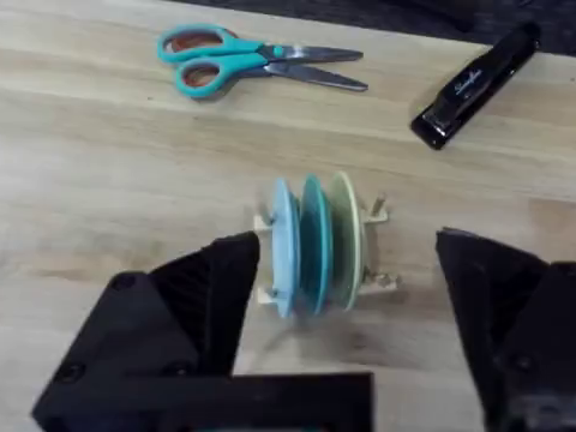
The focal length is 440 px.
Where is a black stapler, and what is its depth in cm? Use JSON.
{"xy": [477, 83], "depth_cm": 41.8}
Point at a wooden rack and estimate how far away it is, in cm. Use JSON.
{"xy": [378, 215], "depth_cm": 42.9}
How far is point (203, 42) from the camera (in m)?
0.462
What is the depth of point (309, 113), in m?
0.463
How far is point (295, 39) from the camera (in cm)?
48.5
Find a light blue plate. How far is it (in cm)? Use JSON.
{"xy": [282, 245], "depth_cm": 31.1}
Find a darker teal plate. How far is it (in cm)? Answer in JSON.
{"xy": [313, 240], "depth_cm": 31.7}
